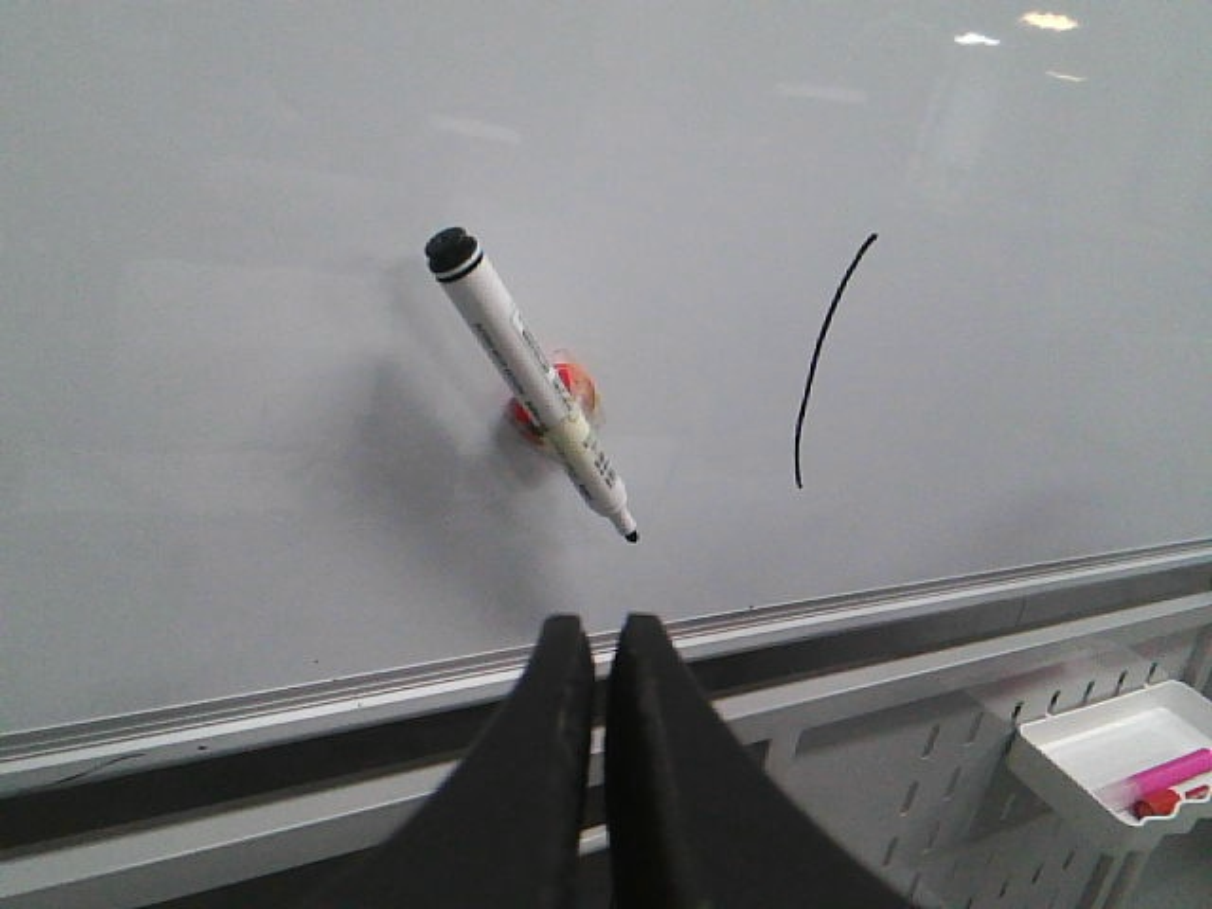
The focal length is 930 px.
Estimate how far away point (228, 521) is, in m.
0.27
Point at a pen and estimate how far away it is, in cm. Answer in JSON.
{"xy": [461, 266], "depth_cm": 25.0}
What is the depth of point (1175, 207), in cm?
45.4
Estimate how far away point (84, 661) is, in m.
0.27
